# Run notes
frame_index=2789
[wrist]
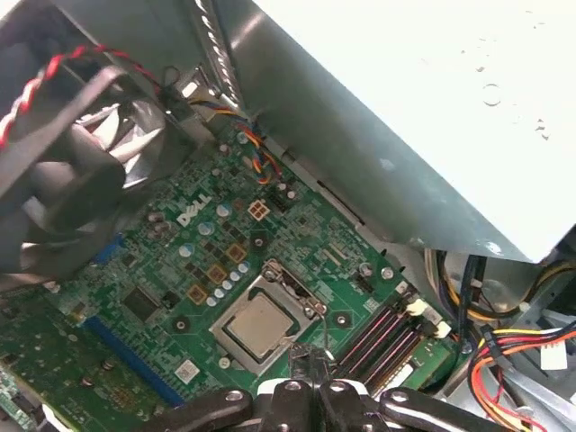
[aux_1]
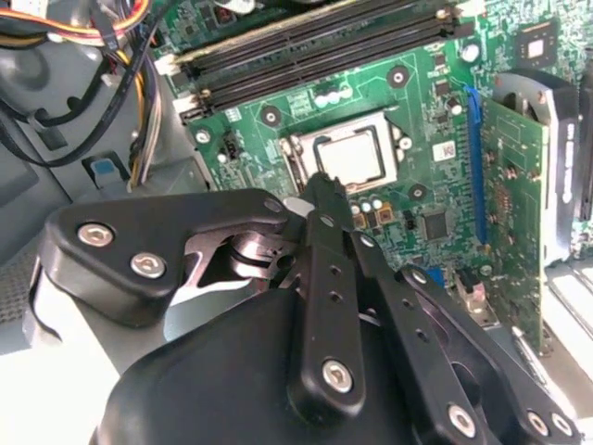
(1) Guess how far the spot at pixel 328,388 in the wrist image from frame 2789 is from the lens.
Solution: 113 millimetres
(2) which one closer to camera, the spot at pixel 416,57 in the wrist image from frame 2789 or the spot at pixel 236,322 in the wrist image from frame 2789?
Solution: the spot at pixel 416,57 in the wrist image from frame 2789
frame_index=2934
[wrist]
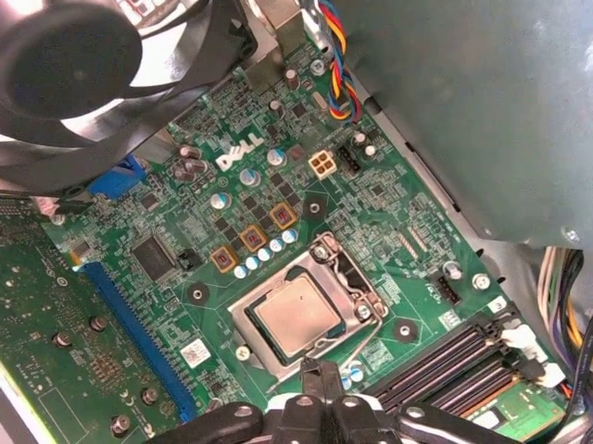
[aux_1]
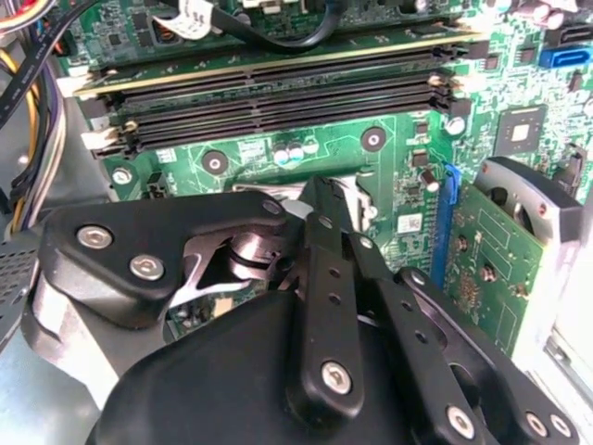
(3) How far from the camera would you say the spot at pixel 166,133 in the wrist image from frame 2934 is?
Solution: 185 millimetres
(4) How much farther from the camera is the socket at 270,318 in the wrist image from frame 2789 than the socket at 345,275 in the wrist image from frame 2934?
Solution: 50 millimetres
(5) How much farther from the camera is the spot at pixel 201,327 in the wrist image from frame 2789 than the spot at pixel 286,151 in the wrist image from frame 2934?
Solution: 53 millimetres
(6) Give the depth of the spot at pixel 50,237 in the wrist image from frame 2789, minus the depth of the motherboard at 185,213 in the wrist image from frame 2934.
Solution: -33 millimetres
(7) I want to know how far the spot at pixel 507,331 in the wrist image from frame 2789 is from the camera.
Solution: 208 millimetres
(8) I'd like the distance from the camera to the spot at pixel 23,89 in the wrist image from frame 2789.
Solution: 99 millimetres
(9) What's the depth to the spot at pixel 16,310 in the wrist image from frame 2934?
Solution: 140 millimetres
